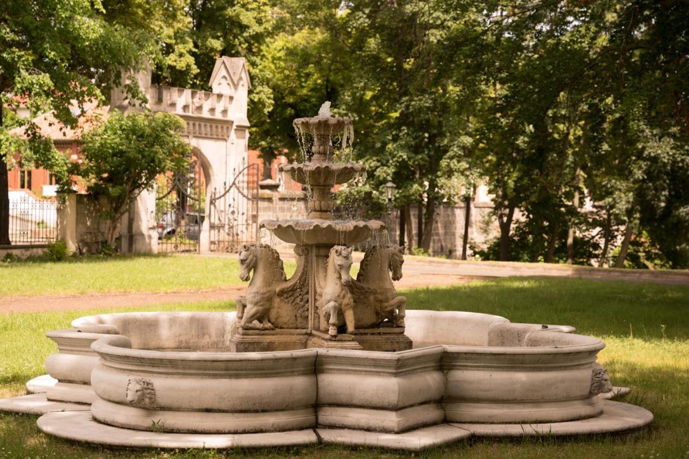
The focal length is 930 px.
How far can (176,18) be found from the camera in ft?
114

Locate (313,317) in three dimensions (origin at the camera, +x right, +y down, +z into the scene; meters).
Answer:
(-0.30, 0.82, 8.70)

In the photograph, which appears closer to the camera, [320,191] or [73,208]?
[320,191]

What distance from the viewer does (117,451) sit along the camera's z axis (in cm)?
659

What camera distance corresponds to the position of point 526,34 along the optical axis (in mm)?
17439

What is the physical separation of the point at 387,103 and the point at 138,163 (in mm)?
9632

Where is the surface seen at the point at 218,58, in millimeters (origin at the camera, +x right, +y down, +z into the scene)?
(-5068, -6854, 37092)

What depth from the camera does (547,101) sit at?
1697cm

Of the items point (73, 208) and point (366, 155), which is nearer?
point (73, 208)

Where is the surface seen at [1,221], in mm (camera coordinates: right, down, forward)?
(-9908, -227, 26740)

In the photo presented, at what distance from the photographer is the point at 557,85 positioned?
55.2 ft

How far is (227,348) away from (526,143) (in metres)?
10.7

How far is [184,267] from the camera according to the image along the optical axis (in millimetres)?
24074

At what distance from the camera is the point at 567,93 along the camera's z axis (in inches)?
665

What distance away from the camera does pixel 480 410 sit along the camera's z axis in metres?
7.30

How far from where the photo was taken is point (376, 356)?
22.5 ft

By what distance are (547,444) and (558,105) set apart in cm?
1208

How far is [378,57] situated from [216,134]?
811cm

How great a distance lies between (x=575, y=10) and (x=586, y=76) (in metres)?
1.44

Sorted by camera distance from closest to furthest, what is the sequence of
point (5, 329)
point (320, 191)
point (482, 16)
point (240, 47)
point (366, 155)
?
point (320, 191)
point (5, 329)
point (482, 16)
point (366, 155)
point (240, 47)

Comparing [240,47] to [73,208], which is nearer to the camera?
[73,208]

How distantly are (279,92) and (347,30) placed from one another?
351 inches

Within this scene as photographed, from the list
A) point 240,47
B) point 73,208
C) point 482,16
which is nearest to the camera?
point 482,16
